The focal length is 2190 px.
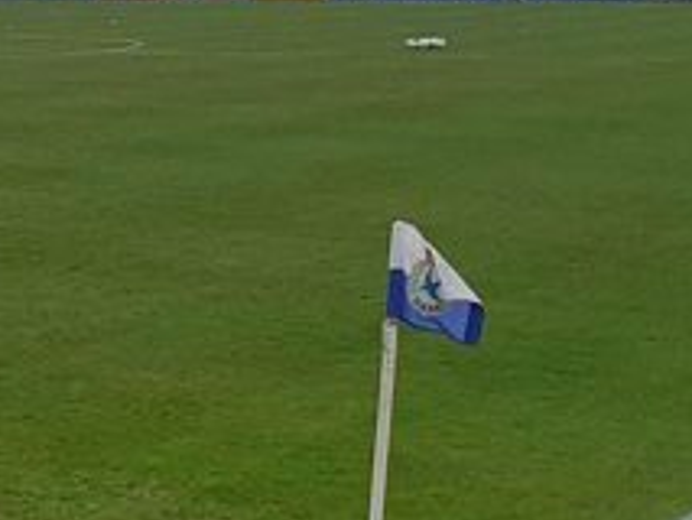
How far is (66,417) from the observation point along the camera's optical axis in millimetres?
13959

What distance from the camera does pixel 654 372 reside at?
15777 mm

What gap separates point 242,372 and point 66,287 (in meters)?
3.72

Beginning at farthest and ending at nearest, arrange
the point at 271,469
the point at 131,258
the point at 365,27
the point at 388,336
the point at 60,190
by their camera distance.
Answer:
the point at 365,27
the point at 60,190
the point at 131,258
the point at 271,469
the point at 388,336

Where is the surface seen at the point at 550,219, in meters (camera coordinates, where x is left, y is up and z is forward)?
(-2.17, 0.43, 23.61)

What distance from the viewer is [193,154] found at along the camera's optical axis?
29442mm

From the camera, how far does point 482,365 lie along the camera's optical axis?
52.0 feet

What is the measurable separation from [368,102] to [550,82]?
20.4ft

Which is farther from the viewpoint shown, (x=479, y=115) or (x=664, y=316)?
(x=479, y=115)

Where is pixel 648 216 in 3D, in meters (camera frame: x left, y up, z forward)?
(-3.24, 0.47, 23.95)

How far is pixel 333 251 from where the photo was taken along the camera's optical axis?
21.1m

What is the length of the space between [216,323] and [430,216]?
6749 millimetres

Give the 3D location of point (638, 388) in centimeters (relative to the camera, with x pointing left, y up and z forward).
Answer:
(-199, -88, 1523)

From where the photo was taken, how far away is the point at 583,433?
1382 centimetres

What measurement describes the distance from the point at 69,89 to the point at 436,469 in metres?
29.0

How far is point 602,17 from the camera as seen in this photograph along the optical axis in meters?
74.0

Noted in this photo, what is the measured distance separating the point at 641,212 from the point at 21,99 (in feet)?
56.5

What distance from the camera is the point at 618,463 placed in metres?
13.1

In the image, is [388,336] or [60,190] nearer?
[388,336]

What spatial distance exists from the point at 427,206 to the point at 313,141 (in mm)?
6807

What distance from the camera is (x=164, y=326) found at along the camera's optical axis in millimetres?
17161

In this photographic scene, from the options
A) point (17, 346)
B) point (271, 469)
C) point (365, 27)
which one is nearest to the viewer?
point (271, 469)
